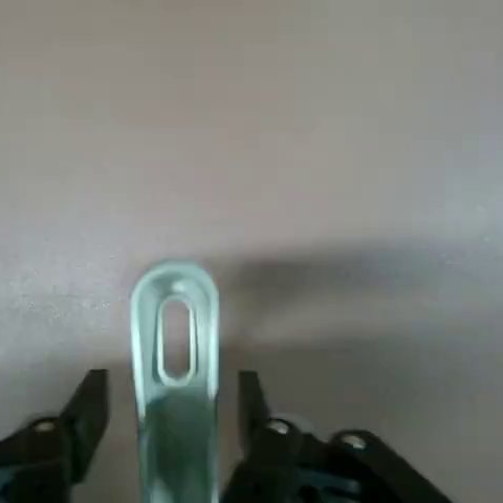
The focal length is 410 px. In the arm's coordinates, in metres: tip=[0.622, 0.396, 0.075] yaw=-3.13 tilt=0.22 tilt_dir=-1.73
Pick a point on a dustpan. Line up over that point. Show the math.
Dustpan: pixel (178, 402)
Spot straight below the gripper: (174, 389)
Offset right in the picture ≈ 0.002 m
Offset up in the picture ≈ -0.004 m
Picture right, in the arm's axes = (cos(yaw), sin(yaw)) = (cos(-3.13), sin(-3.13)) = (-1.000, -0.012)
Picture up, in the arm's axes = (-sin(yaw), cos(yaw)) = (0.012, -1.000)
Move = offset right × picture right + offset up × picture up = 0.002 × (-1.000, -0.012) + (-0.004) × (0.012, -1.000) = (-0.002, 0.004) m
New position = tip + move = (0.622, 0.396) + (-0.002, 0.004) = (0.620, 0.400) m
Length of the move = √((-0.002)² + 0.004²) = 0.004 m
Lined up already (within 0.02 m)? 0.004 < 0.02, so yes
